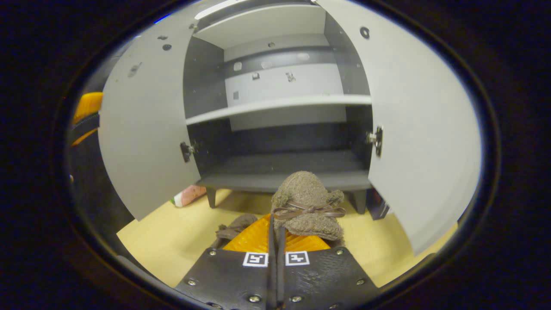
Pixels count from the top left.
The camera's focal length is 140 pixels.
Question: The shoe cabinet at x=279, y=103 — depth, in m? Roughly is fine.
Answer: The shoe cabinet at x=279, y=103 sits 0.26 meters from the camera.

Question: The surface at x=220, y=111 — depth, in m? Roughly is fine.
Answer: The surface at x=220, y=111 sits 0.29 meters from the camera.

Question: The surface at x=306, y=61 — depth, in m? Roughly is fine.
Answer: The surface at x=306, y=61 sits 0.42 meters from the camera.

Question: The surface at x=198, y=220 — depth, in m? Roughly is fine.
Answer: The surface at x=198, y=220 sits 0.34 meters from the camera.

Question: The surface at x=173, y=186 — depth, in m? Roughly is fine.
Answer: The surface at x=173, y=186 sits 0.27 meters from the camera.

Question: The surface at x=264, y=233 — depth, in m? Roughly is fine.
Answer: The surface at x=264, y=233 sits 0.10 meters from the camera.

